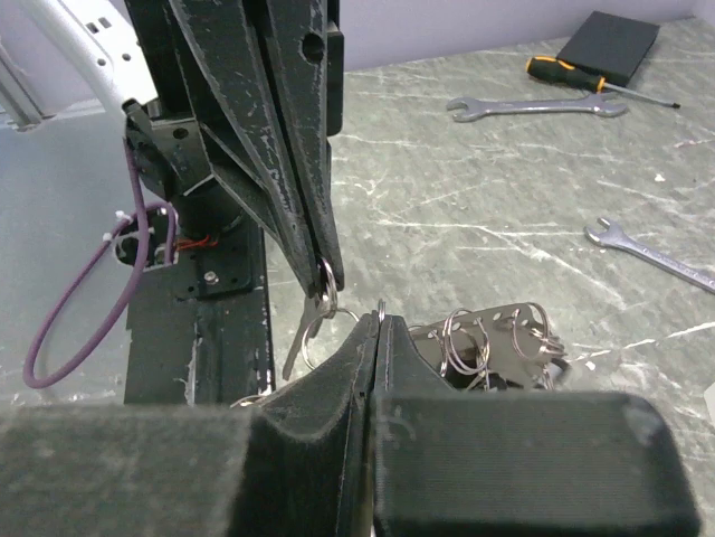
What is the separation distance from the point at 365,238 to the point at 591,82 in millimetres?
382

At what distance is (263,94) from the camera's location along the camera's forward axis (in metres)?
0.156

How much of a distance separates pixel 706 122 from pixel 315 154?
608 millimetres

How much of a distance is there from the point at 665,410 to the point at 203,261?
0.423 meters

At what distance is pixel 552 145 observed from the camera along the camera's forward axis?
0.554 metres

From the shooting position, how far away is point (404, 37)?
0.694 metres

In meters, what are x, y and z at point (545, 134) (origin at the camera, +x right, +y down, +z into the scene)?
(0.228, -0.162, 0.567)

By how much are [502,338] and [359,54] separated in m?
0.511

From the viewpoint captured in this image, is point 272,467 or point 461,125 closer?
point 272,467

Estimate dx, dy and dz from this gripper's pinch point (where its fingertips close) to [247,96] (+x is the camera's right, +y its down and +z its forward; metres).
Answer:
(-0.043, -0.072, 0.006)

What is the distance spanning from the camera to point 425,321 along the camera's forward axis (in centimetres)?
42.5

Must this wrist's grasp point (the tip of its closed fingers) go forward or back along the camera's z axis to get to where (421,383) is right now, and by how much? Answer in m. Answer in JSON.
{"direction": "back", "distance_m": 0.062}

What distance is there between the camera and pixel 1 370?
0.441 metres

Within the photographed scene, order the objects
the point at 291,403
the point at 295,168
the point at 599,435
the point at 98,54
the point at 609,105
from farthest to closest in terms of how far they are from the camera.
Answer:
1. the point at 609,105
2. the point at 98,54
3. the point at 295,168
4. the point at 291,403
5. the point at 599,435

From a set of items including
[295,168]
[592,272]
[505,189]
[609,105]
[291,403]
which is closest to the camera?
[291,403]

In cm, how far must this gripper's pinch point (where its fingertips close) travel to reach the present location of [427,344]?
22.0

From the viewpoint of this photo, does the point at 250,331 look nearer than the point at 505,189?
Yes

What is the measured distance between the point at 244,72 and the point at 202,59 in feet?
0.040

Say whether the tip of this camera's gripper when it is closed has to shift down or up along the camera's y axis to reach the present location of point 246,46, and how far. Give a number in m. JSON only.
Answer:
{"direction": "up", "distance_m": 0.086}

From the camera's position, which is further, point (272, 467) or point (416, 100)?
point (416, 100)

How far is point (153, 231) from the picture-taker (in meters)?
0.505

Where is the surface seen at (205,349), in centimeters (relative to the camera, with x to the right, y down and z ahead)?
(-13.0, 7.0, 43.0)

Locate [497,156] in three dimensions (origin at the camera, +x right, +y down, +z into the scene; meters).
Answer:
(0.164, -0.131, 0.553)

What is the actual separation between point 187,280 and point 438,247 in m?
0.242

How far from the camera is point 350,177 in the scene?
55.6 cm

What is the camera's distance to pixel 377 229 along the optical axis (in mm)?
499

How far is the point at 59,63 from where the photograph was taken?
659 mm
